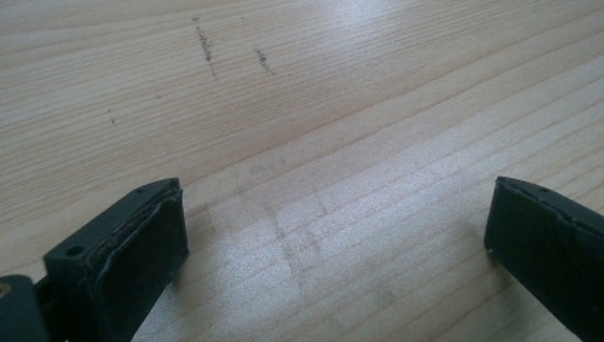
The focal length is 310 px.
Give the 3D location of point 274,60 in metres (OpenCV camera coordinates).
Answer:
(-0.012, -0.047, 0.131)

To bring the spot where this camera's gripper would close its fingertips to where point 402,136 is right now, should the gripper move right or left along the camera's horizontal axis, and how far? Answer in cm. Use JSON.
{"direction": "right", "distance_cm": 2.7}

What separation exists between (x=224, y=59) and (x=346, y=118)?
0.194ft

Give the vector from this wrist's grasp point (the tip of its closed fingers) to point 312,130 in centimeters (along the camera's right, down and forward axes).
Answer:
(-0.6, -2.3, 0.2)

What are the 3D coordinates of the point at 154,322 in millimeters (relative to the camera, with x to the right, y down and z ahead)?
(-42, 43, 88)

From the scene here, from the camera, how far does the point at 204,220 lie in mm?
101

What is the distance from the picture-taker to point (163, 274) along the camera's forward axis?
0.075m

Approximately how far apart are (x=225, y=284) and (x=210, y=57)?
0.093 metres

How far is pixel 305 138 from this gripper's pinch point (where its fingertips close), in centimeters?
2.1

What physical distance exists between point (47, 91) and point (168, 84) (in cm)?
4.9

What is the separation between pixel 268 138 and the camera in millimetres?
114

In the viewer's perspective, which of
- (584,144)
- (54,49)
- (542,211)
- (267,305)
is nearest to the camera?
(542,211)

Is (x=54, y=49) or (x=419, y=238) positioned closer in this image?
(x=419, y=238)

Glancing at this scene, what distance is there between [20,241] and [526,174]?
0.170 m

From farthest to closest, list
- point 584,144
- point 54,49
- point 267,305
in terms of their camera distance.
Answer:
point 54,49
point 584,144
point 267,305

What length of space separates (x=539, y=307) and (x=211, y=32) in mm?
158

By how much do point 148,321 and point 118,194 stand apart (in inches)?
1.71

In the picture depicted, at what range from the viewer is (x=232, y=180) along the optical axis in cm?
10.7

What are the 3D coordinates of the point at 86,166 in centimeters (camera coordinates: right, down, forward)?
(-7.8, -0.2, 11.0)

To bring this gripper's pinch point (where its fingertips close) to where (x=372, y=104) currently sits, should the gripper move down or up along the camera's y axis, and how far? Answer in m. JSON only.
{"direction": "up", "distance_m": 0.033}

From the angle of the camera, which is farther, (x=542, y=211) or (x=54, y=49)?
(x=54, y=49)

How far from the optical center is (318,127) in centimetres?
11.6

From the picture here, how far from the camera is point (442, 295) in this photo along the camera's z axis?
0.295 feet

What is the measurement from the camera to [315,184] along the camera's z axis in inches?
4.17

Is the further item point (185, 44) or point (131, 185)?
point (185, 44)

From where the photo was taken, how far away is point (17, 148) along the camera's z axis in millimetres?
113

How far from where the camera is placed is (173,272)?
0.274ft
